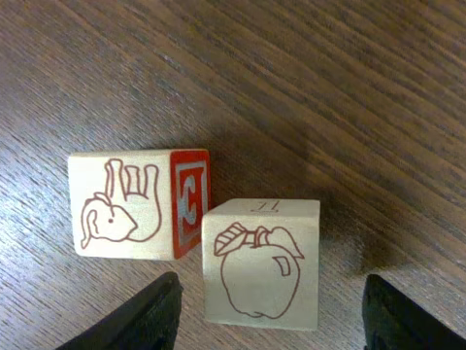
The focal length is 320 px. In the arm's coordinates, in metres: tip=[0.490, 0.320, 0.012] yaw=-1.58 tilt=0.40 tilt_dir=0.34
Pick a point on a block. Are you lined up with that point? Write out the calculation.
Block: at (140, 190)
Where the gripper would land: (269, 289)
Gap right in the image ≈ -0.032 m
Gap up in the image ≈ 0.031 m
Image right, in the arm's axes = (cos(yaw), sin(yaw)) = (cos(-1.58), sin(-1.58)) = (-0.009, -1.000)
Image up, in the arm's axes = (-sin(yaw), cos(yaw)) = (1.000, -0.009)
Move = gap right × image right + gap up × image up = -0.032 × (-0.009, -1.000) + 0.031 × (1.000, -0.009) = (0.031, 0.032) m
Target = tip + move = (0.490, 0.320) + (0.031, 0.032) = (0.521, 0.352) m
Length of the move = √(0.031² + 0.032²) = 0.045 m
Lined up (within 0.02 m)? 0.045 ≥ 0.02, so no
